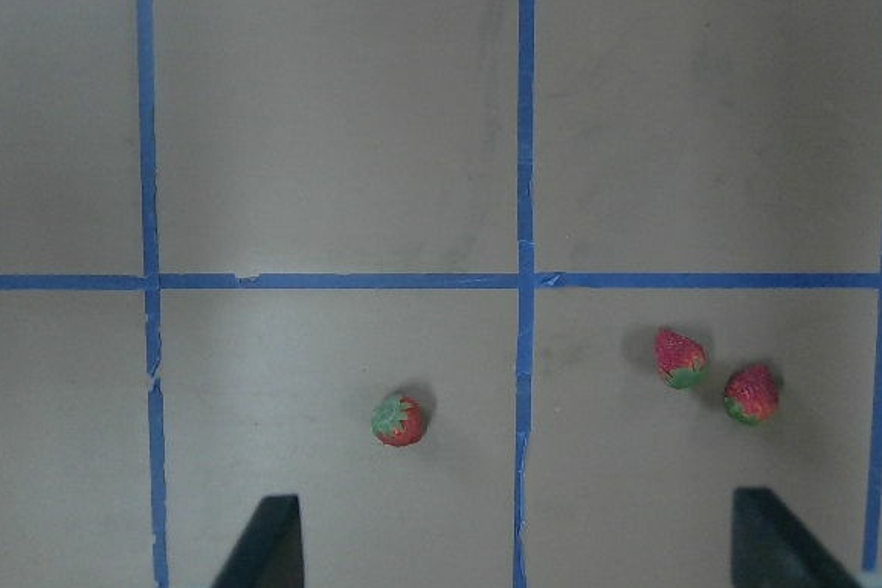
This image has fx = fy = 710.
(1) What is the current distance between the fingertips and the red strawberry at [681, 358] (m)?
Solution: 0.301
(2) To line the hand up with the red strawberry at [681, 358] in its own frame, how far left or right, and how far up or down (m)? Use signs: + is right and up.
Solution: (0.122, -0.035)
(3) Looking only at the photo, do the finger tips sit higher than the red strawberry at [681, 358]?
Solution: no
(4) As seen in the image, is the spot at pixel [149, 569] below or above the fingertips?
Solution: below
